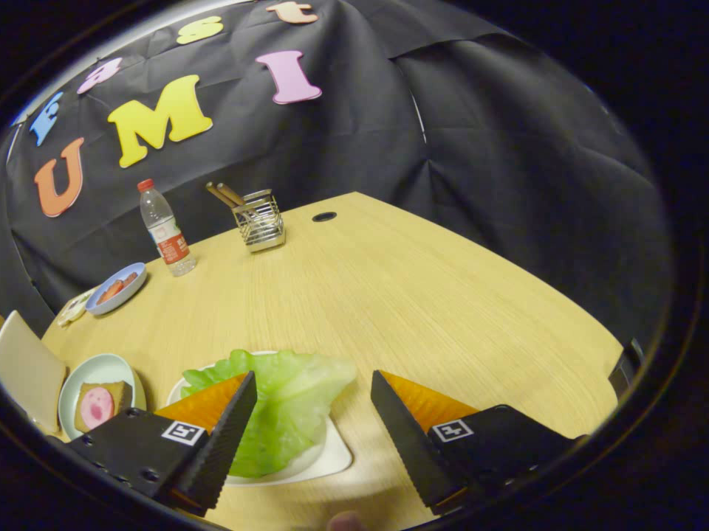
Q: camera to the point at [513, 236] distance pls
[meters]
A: 0.603 meters or so.
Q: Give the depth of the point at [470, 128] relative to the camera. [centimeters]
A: Looks like 54.1 centimeters.
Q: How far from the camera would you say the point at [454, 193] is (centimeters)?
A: 75.8 centimeters or so.
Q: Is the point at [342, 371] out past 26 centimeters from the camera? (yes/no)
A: No
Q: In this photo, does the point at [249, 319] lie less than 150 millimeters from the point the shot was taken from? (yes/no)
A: No
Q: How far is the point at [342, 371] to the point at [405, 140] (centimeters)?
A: ~87.8 centimeters
